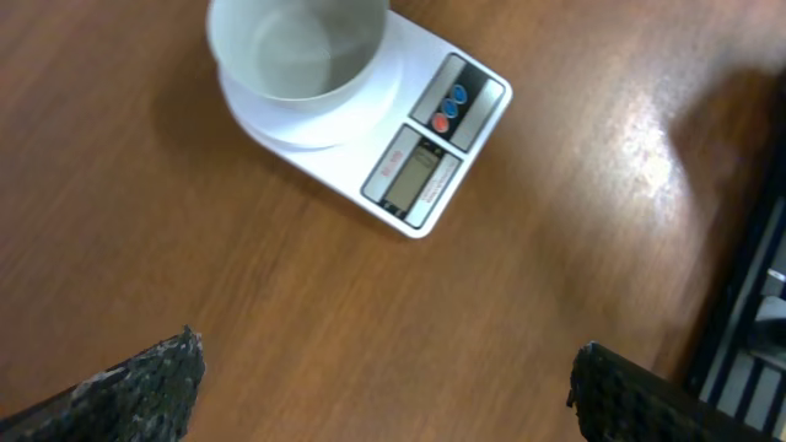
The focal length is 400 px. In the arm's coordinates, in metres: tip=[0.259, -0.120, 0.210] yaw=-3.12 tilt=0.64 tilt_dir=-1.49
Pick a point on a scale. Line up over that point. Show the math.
Scale: at (388, 147)
Spot straight below the gripper: (403, 317)
Offset right in the picture ≈ -0.011 m
Offset up in the picture ≈ 0.130 m
Picture right, in the arm's axes = (cos(yaw), sin(yaw)) = (cos(-3.12), sin(-3.12)) = (-1.000, -0.022)
Picture up, in the arm's axes = (-sin(yaw), cos(yaw)) = (0.022, -1.000)
Move = offset right * picture right + offset up * picture up = -0.011 * (-1.000, -0.022) + 0.130 * (0.022, -1.000) = (0.014, -0.130) m
New position = tip + move = (0.259, -0.120) + (0.014, -0.130) = (0.273, -0.250) m
Length of the move = sqrt(0.014^2 + (-0.130)^2) = 0.131 m
Lined up already (within 0.02 m)? 0.131 >= 0.02, so no
